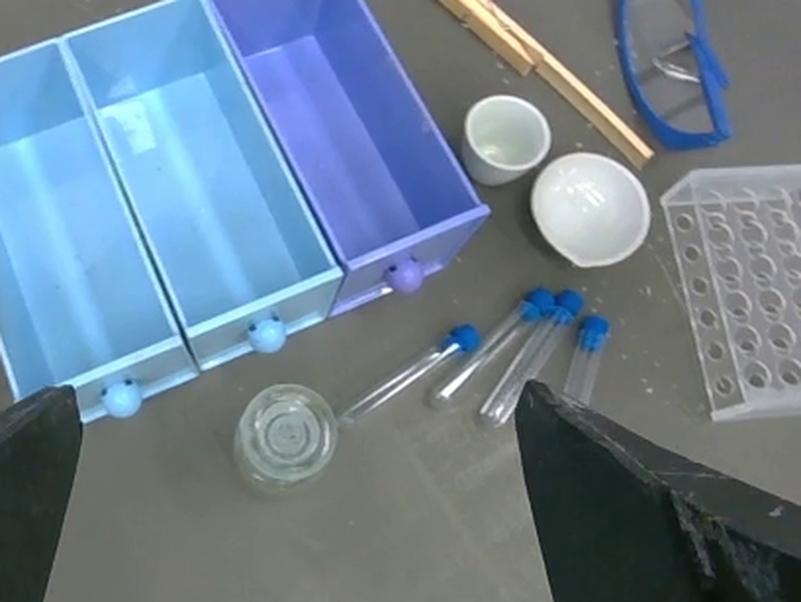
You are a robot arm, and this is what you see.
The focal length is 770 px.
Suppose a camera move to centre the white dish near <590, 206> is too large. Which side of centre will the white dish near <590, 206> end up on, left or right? left
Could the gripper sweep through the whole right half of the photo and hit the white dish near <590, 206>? yes
